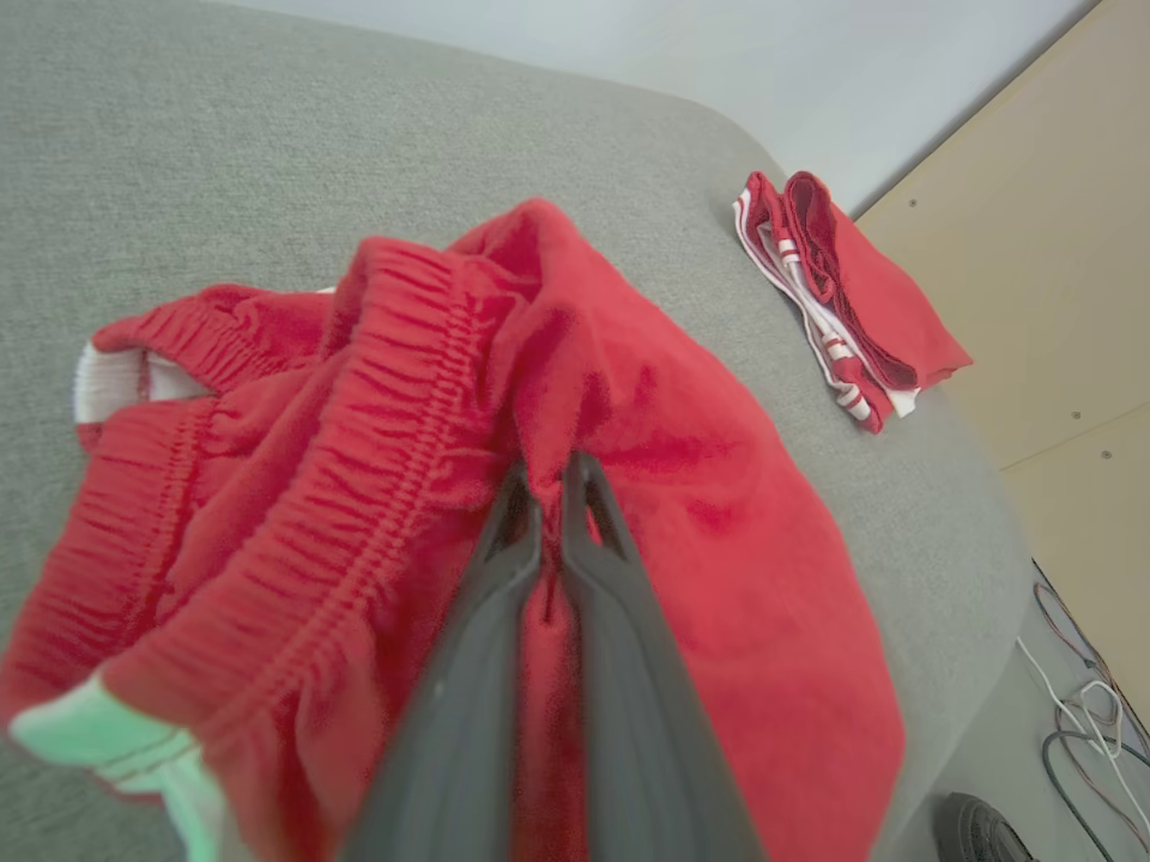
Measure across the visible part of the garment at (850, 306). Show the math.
Actual span ≈ 16.8 cm
Edges: (754, 174), (915, 396)
Apparent span = sqrt((915 - 754)^2 + (396 - 174)^2) = 274 px
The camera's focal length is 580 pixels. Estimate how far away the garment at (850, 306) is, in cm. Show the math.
Distance from the camera = focal length * actual span / apparent span = 580 * 16.8 / 274 = 35.6 cm
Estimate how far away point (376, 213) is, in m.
0.224
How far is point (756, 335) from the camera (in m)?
0.319
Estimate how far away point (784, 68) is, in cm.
71.3
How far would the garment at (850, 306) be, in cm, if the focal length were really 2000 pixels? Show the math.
Distance from the camera = focal length * actual span / apparent span = 2000 * 16.8 / 274 = 122.6 cm
